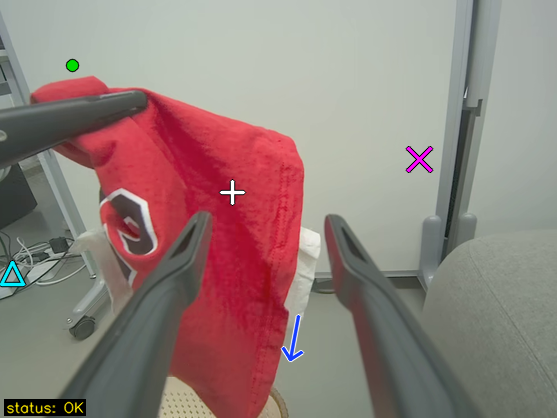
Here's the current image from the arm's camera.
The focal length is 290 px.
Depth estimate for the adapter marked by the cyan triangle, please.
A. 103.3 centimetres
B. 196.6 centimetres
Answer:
A.
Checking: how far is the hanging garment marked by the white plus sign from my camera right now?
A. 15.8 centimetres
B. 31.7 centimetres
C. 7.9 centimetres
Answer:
A.
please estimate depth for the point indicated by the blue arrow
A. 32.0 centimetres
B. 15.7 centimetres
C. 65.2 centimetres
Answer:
C.
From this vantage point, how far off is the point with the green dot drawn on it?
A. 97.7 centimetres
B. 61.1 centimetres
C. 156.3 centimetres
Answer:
B.
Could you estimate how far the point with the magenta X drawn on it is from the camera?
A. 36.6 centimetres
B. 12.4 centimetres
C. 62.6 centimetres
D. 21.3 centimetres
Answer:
C.
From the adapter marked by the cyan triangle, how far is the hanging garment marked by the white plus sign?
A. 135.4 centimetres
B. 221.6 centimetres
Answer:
A.
